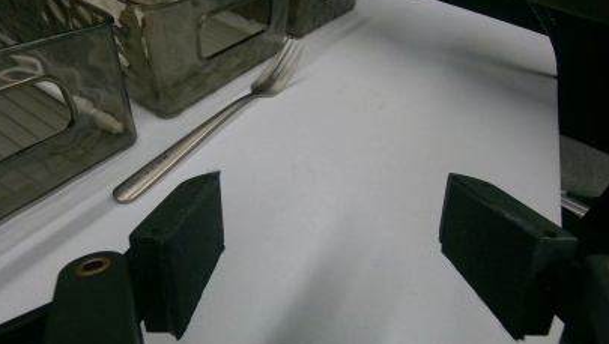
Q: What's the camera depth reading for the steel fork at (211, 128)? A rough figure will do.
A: 23 centimetres
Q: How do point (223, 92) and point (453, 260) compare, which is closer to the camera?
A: point (453, 260)
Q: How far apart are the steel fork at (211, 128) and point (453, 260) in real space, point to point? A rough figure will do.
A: 18 centimetres
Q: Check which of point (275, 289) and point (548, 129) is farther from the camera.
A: point (548, 129)
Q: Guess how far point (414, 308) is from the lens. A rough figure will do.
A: 16 centimetres
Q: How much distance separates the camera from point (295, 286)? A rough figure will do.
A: 16 centimetres
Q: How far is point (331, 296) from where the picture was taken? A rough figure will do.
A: 16 centimetres
